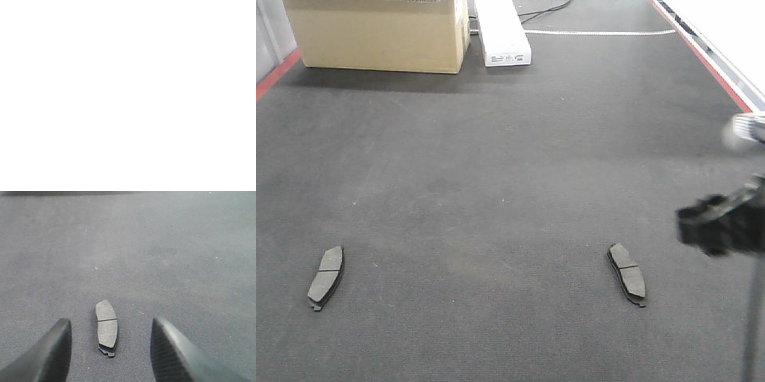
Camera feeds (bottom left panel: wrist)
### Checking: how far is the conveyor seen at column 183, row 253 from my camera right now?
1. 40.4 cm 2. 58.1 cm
2. 58.1 cm

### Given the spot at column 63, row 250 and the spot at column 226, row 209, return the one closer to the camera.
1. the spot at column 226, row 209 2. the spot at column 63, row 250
2. the spot at column 63, row 250

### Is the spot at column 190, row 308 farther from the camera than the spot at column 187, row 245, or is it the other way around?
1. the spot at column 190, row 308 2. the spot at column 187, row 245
2. the spot at column 187, row 245

